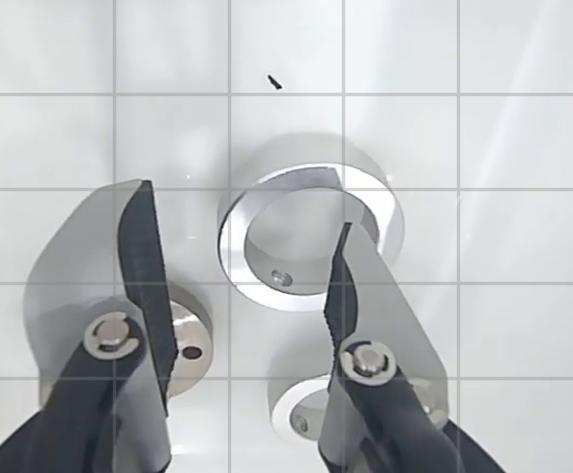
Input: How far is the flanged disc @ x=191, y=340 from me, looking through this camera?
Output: It's about 16.3cm away.
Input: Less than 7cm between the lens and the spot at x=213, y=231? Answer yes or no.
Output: No.
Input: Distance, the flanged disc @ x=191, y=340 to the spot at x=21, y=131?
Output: Roughly 8.1cm in a straight line.
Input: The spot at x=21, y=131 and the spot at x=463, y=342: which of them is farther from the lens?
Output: The spot at x=463, y=342 is the more distant one.
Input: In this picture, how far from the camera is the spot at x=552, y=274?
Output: Depth: 18.0cm.
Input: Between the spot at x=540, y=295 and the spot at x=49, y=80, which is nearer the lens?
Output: The spot at x=49, y=80 is nearer.
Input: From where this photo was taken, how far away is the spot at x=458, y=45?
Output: Depth: 12.9cm.
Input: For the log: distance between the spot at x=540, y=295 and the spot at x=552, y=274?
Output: The distance is about 1.0cm.
